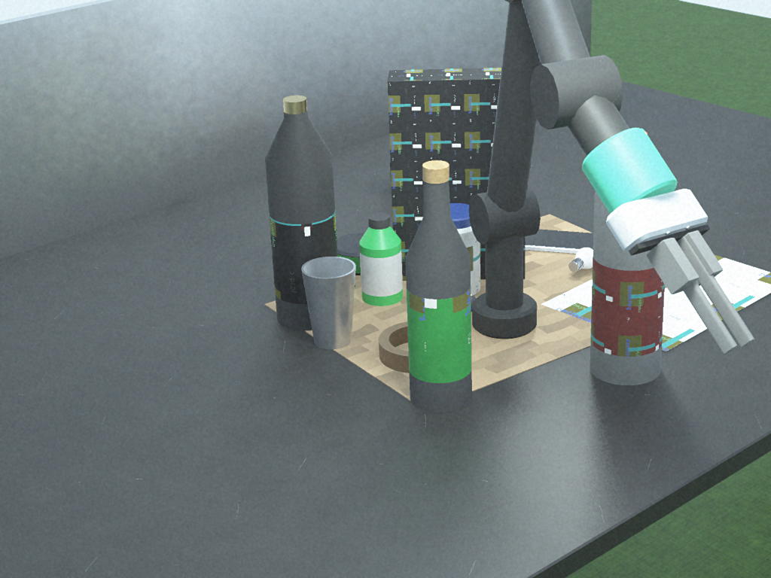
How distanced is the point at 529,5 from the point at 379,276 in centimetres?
52.9

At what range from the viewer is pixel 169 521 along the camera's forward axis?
5.055 ft

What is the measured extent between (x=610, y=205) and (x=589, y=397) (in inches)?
15.39

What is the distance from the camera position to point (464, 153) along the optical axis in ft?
6.535

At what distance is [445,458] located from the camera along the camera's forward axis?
163.6cm

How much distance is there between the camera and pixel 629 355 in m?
1.758

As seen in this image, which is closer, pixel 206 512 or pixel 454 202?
pixel 206 512

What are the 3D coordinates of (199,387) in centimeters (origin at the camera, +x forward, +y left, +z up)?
(181.0, 23.4, -12.4)

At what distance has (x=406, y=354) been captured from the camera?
1.818 meters

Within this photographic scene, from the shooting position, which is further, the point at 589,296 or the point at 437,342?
the point at 589,296

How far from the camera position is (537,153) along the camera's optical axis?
2554mm

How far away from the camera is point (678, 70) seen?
20.046 ft

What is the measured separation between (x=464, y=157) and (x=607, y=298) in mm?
358

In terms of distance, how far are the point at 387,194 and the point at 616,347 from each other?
2.404 feet

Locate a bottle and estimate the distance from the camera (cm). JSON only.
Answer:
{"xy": [298, 208], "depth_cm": 186.8}

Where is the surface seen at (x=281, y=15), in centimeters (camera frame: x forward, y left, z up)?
(242.7, 17.4, 46.1)

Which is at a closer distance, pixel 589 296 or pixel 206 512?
pixel 206 512

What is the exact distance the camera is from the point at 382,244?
196.9cm
